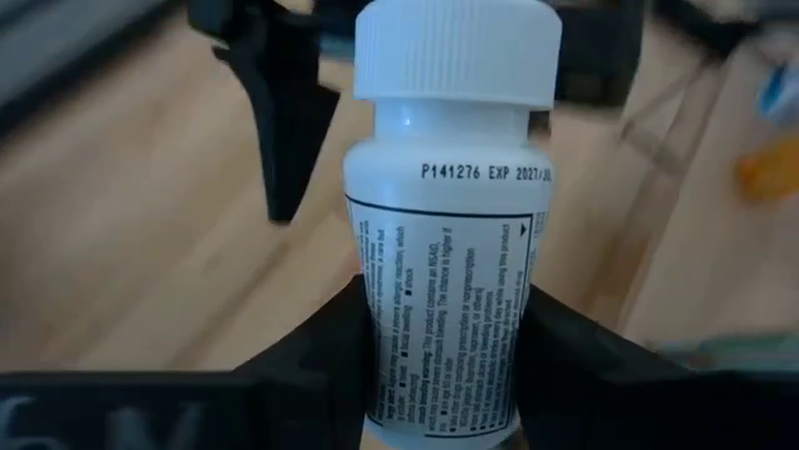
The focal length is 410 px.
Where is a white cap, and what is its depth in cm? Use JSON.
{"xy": [442, 49], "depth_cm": 6.9}
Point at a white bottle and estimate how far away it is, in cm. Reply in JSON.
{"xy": [447, 176], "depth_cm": 7.0}
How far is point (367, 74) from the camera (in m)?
0.077
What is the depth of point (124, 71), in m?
0.380
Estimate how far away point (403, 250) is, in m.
0.075
